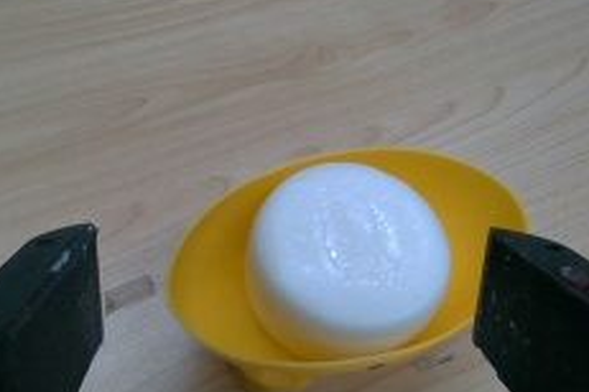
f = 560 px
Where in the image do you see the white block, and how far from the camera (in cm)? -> (348, 258), 16.9cm
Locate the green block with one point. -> I can't see the green block here.
